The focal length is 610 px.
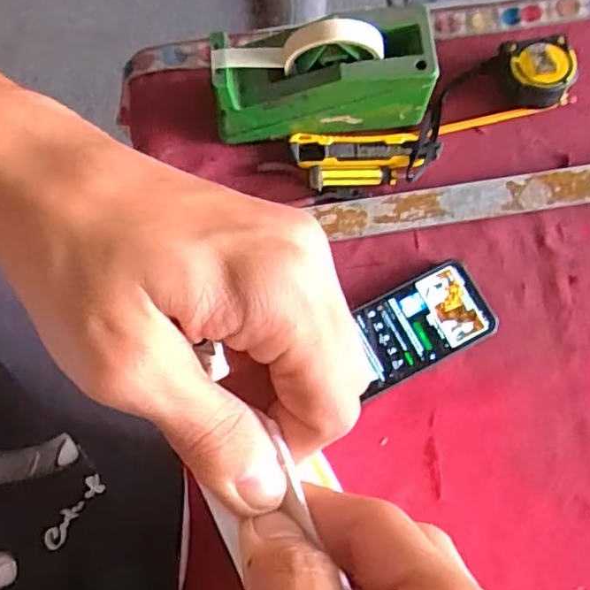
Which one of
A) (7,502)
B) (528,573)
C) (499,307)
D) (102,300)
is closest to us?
(102,300)

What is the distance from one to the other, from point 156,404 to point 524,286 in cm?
52.2

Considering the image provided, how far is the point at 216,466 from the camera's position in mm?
152

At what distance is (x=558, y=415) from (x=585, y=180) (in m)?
0.227

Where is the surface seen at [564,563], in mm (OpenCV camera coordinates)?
(226, 225, 516)

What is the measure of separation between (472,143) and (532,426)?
282 millimetres

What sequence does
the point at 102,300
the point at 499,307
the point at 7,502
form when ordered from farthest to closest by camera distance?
the point at 499,307
the point at 7,502
the point at 102,300

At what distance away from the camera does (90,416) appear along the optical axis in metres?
0.275

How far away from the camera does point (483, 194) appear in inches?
23.46

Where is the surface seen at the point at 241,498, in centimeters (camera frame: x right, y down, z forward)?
(-1.4, 5.2, 15.6)

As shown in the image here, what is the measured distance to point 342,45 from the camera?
52.7 centimetres

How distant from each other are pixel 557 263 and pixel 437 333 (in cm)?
14.4

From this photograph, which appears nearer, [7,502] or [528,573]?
[7,502]

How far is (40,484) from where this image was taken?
0.260 meters

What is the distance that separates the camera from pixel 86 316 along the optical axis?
0.444ft

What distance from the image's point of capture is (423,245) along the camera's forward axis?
0.596 meters

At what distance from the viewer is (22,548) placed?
269 mm

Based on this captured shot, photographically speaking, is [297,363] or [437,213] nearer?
[297,363]

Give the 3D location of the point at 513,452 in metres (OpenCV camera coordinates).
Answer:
(0.184, 0.132, 0.517)

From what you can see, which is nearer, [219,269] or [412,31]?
[219,269]

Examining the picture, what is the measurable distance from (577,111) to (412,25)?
207mm

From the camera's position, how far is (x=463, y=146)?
0.620 meters

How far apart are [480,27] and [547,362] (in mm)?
358
